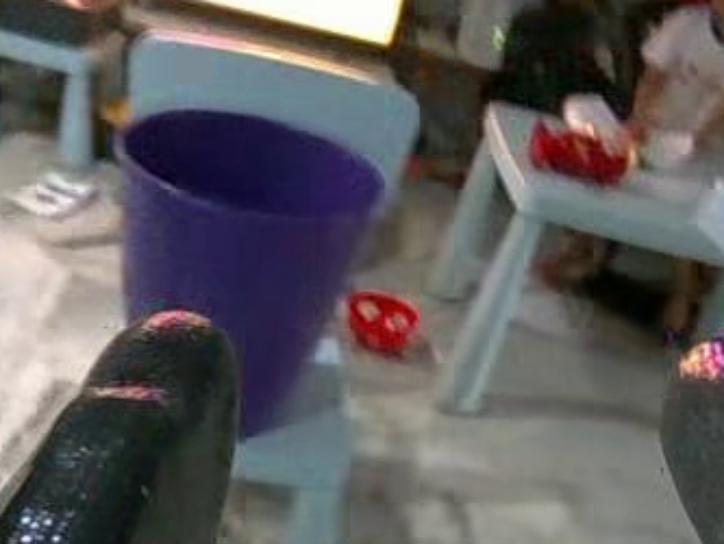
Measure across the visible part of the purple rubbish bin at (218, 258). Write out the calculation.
True size: about 22.3 cm
Edges: (127, 219), (333, 308)
Apparent size = sqrt((333 - 127)^2 + (308 - 219)^2) = 224 px
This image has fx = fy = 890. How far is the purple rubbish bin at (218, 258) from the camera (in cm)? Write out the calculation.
Distance = focal length * true size / apparent size = 890 * 22.3 / 224 = 88.6 cm
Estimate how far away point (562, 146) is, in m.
1.522
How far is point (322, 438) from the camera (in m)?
1.024
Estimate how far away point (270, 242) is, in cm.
85.7
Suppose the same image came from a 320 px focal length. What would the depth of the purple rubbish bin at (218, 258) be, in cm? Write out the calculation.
Distance = focal length * true size / apparent size = 320 * 22.3 / 224 = 31.9 cm
